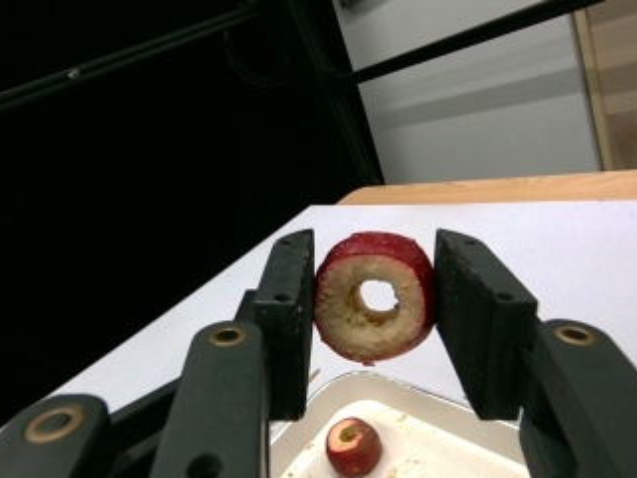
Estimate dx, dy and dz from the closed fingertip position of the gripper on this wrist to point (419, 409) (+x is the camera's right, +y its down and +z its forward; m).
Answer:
(0.042, 0.088, 0.126)

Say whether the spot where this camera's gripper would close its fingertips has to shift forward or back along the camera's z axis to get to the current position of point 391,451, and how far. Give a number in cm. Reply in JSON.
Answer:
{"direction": "forward", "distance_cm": 11.7}

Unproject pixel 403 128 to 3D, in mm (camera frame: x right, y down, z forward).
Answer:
(353, -460, 1787)

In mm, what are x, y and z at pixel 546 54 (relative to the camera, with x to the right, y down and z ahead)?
(717, -580, 1322)

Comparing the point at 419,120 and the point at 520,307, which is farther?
the point at 419,120

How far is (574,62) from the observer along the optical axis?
1.284m

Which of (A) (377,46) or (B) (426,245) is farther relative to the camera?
(A) (377,46)

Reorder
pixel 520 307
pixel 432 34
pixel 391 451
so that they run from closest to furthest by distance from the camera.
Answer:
pixel 520 307 < pixel 391 451 < pixel 432 34

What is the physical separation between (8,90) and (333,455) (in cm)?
112.6

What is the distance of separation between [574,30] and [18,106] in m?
1.489

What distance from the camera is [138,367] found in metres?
0.447

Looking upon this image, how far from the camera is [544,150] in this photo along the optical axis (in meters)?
1.466

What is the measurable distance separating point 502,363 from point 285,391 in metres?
0.037

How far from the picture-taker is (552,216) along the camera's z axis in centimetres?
35.9

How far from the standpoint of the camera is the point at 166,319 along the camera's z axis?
526 mm

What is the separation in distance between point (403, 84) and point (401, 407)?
1.635 m

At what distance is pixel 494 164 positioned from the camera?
160.7cm

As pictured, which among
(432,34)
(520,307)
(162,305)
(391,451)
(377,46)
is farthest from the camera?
(377,46)

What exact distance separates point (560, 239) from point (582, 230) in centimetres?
1.8

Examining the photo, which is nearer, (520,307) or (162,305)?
(520,307)

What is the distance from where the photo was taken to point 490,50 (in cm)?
142.5

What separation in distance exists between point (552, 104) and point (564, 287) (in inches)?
52.88

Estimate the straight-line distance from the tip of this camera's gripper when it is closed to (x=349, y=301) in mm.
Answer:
27

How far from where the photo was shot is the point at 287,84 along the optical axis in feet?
4.754

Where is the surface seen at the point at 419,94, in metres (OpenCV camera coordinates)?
(0.393, -0.564, 1.671)

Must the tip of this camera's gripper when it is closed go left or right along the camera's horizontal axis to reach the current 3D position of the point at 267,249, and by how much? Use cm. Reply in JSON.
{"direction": "left", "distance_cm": 8.2}

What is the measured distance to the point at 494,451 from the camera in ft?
0.661
